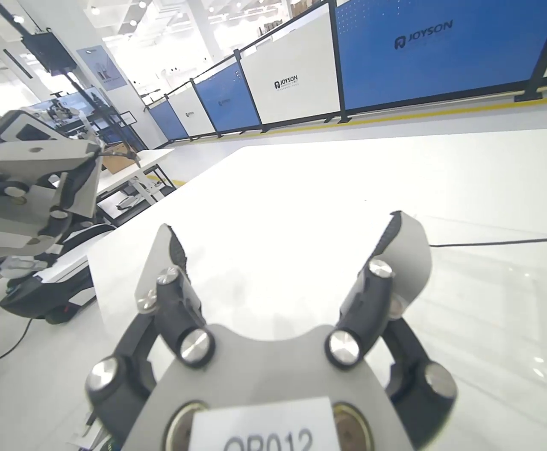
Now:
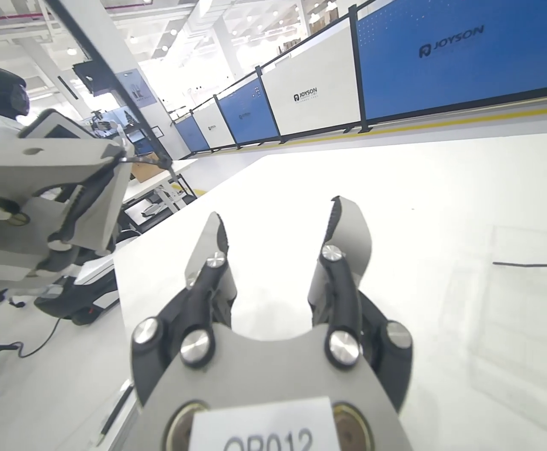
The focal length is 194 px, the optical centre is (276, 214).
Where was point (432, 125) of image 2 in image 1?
[406, 117]
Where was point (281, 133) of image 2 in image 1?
[262, 122]
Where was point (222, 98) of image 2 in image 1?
[199, 82]
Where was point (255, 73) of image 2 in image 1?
[234, 57]
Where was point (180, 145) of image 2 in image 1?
[156, 132]
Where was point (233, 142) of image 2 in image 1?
[213, 130]
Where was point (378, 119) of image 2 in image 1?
[357, 109]
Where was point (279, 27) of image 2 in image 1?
[259, 6]
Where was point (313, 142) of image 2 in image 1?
[295, 131]
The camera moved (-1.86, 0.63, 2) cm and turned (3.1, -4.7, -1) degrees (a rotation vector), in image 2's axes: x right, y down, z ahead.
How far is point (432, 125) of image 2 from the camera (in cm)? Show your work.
Same point in image 1: (406, 117)
Lens distortion: small
Corrected for the turn = (406, 117) rotated by (-3.1, 4.7, 1) degrees = (428, 127)
Shift in x = 428 − 432 = -4 px, too small to triangulate
Depth ≈ 169.6 cm
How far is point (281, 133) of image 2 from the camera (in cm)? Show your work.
Same point in image 1: (262, 122)
Lens distortion: small
Corrected for the turn = (262, 122) rotated by (-3.1, 4.7, 1) degrees = (280, 135)
Shift in y = 135 − 133 = 2 px, too small to triangulate
Depth ≈ 308.3 cm
